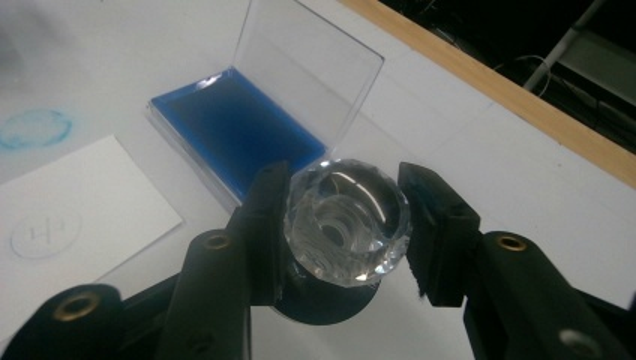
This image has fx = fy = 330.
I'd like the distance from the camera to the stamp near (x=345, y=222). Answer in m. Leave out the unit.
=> 0.088
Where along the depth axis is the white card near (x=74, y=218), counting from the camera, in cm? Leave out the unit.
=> 21.8
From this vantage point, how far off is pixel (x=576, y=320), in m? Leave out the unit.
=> 0.050
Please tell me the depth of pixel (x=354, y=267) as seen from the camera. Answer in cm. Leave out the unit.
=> 8.4
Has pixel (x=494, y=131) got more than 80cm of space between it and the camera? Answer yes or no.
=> No
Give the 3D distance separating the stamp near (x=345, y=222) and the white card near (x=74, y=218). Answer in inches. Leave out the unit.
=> 8.5
